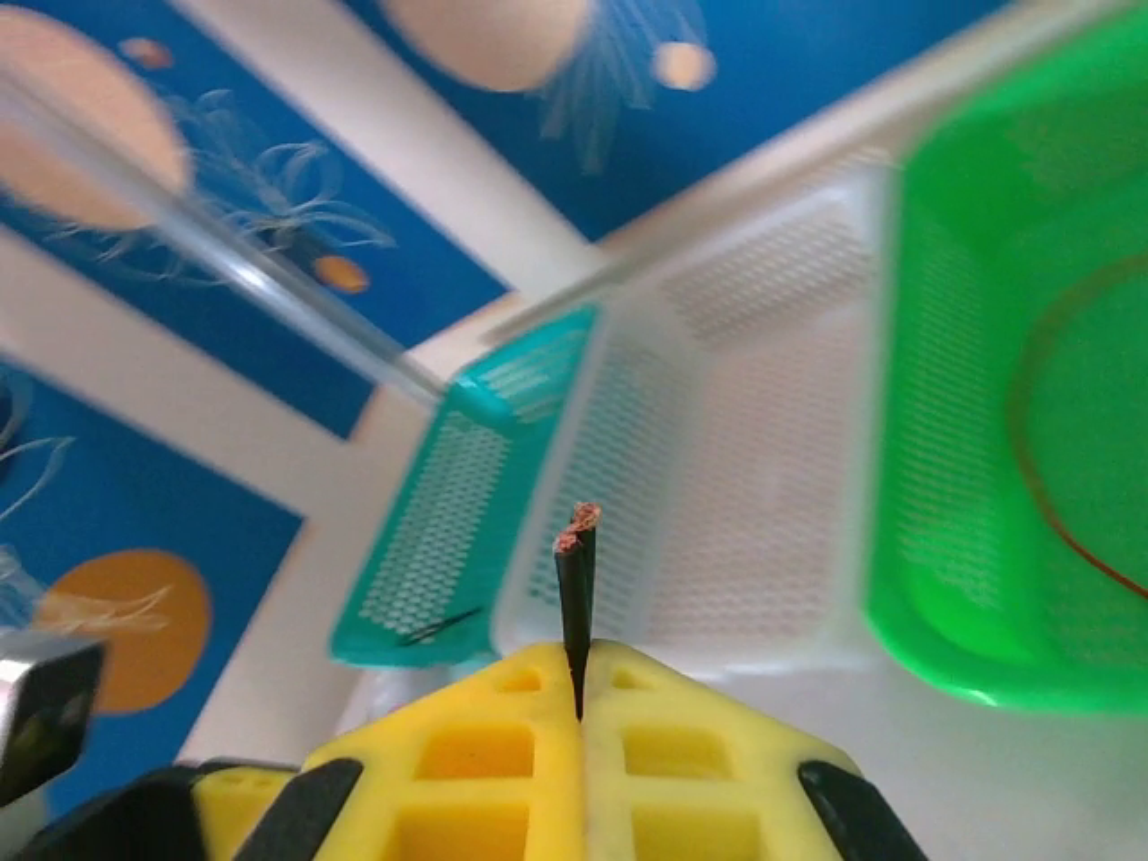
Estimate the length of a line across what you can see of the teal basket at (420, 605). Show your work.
Actual size ≈ 34.6 cm
Opposite edges: (400, 666), (547, 325)
Size in pixels = √((547 − 400)² + (666 − 325)²) = 371 px
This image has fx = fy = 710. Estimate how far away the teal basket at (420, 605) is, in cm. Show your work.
Distance = focal length × actual size ÷ size in pixels = 710 × 34.6 ÷ 371 = 66.2 cm
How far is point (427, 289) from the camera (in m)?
0.824
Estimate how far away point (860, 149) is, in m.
0.512
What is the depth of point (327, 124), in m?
0.654
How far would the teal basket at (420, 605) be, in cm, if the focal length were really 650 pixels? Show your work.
Distance = focal length × actual size ÷ size in pixels = 650 × 34.6 ÷ 371 = 60.6 cm
